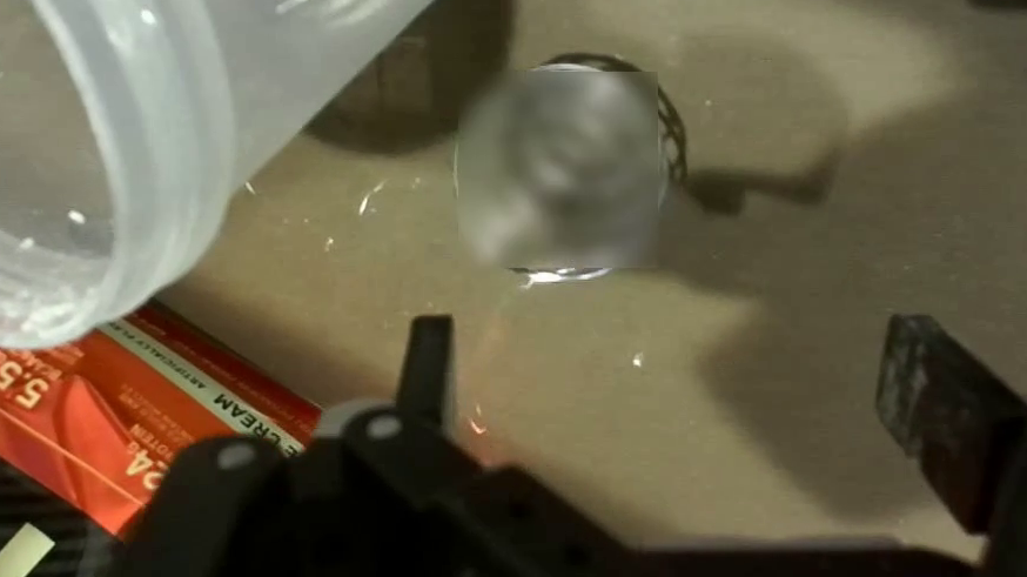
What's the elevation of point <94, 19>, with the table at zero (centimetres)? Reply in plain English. Its height is 12.8 centimeters.
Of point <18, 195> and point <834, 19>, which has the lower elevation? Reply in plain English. Point <834, 19> is lower.
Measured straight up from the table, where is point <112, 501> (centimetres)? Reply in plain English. It's 8.2 centimeters up.
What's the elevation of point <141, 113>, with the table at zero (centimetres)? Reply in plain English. It's 12.8 centimeters up.
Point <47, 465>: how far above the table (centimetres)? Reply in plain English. It's 8.3 centimeters up.
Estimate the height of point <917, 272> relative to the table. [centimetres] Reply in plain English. It's 0.0 centimeters up.
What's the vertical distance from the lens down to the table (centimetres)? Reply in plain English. It's 20.4 centimeters up.
